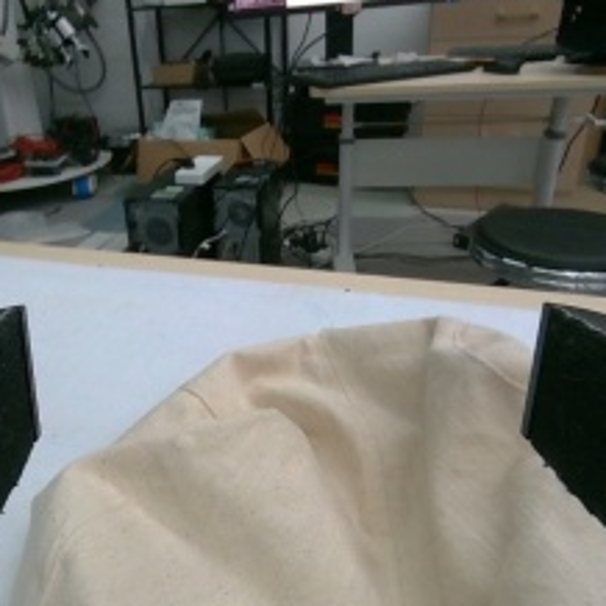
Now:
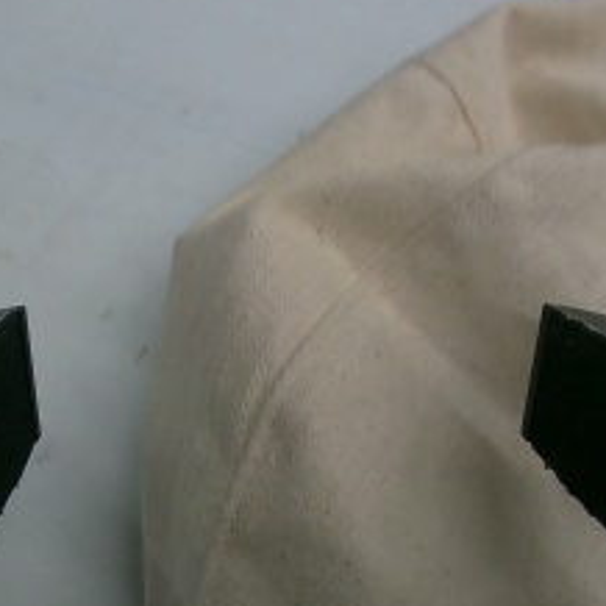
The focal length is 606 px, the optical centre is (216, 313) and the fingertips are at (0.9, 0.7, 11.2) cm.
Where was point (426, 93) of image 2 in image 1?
[185, 404]
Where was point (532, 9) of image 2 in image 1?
[246, 353]
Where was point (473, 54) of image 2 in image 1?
[214, 380]
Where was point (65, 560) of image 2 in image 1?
out of view
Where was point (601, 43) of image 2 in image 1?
[291, 364]
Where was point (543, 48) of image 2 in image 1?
[260, 371]
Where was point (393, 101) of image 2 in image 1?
[167, 411]
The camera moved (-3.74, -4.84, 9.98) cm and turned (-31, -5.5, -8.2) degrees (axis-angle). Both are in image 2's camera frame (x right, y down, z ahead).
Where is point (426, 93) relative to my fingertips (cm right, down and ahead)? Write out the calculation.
Same point in image 1: (185, 404)
Lens distortion: small
Corrected for the turn = (185, 404) rotated by (31, 5.5, 8.2) degrees = (256, 62)
Shift in x = 256 - 426 = -170 px
Pixels from centre = 256 - 216 = 40 px
Depth = (focal length * move right - pixels from centre * move ahead) / shift = (606 * (-3.74) - 40 * 9.98) / (-170) = (-2266.44 - 399.2) / (-170) = -2665.64 / (-170) = 15.7 cm
Right of the camera = (x - centre x) * depth / focal length = (426 - 216) * 15.7 / 606 = 5.4 cm
Down from the camera = (y - centre y) * depth / focal length = (93 - 313) * 15.7 / 606 = -5.7 cm
Offset = (right, down, depth) - fingertips = (5.4, -5.7, 15.7) - (0.9, 0.7, 11.2) = (4.5, -6.4, 4.5) cm
If I closed now, would that point be between the fingertips? no
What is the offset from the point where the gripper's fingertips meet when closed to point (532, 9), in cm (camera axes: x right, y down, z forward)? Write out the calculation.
Same point in image 1: (246, 353)
Lens distortion: small
Corrected for the turn = (246, 353) rotated by (31, 5.5, 8.2) degrees = (333, 10)
Shift in x = 333 - 532 = -199 px
Pixels from centre = 333 - 216 = 117 px
Depth = (focal length * move right - pixels from centre * move ahead) / shift = (606 * (-3.74) - 117 * 9.98) / (-199) = (-2266.44 - 1167.66) / (-199) = -3434.1 / (-199) = 17.3 cm
Right of the camera = (x - centre x) * depth / focal length = (532 - 216) * 17.3 / 606 = 9.0 cm
Down from the camera = (y - centre y) * depth / focal length = (9 - 313) * 17.3 / 606 = -8.7 cm
Offset = (right, down, depth) - fingertips = (9.0, -8.7, 17.3) - (0.9, 0.7, 11.2) = (8.1, -9.4, 6.1) cm
If I closed now, would that point be between the fingertips? no
